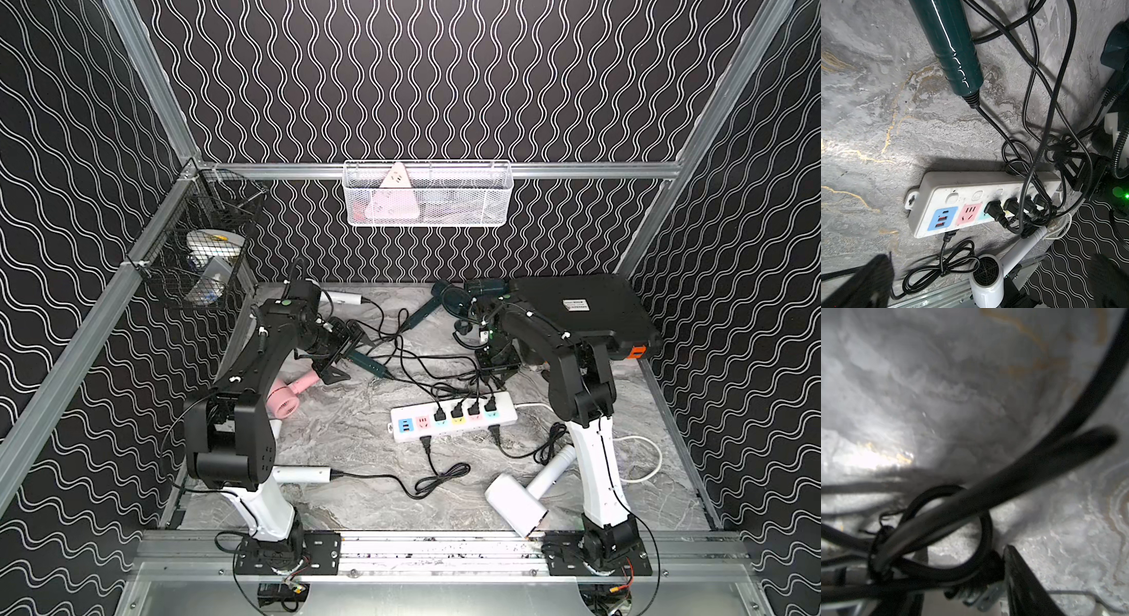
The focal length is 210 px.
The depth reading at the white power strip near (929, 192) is 23 centimeters.
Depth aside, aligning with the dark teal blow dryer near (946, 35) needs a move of 3 centimeters to the left and 9 centimeters up.
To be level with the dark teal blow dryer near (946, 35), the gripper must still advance 10 centimeters.
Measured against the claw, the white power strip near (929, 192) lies left.
